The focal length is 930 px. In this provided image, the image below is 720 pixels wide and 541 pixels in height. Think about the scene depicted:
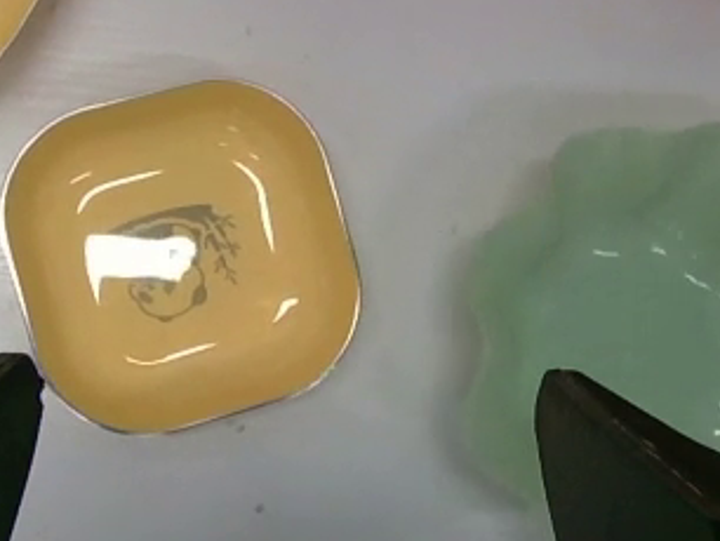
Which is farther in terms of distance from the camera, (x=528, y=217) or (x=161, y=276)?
(x=528, y=217)

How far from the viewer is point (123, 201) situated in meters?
0.417

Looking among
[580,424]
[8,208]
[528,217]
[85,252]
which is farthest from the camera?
[528,217]

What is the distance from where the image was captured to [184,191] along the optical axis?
424 mm

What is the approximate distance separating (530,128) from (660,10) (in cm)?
10.0

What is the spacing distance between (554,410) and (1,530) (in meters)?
0.083

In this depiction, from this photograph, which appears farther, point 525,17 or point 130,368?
point 525,17

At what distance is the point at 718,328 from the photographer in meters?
0.493

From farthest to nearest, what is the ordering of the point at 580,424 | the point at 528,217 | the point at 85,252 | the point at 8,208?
the point at 528,217 > the point at 85,252 > the point at 8,208 > the point at 580,424

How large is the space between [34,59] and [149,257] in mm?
104

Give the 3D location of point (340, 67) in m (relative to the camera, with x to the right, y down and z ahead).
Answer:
(-0.010, -0.099, 0.449)

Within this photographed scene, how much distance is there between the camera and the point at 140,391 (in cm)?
41.1

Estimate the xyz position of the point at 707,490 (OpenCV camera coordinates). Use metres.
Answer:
(0.034, 0.022, 0.092)

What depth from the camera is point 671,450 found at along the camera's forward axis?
104mm

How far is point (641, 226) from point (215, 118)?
22.6cm

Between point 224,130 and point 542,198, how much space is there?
0.538ft

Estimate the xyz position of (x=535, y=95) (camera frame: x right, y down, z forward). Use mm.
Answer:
(88, -89, 474)

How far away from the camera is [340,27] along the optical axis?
17.72 inches

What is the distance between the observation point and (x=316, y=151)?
41.2cm

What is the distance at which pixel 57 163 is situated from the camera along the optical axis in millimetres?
395

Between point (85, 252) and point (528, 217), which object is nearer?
point (85, 252)

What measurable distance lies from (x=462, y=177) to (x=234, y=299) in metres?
0.129

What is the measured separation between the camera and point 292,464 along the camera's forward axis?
0.433 meters
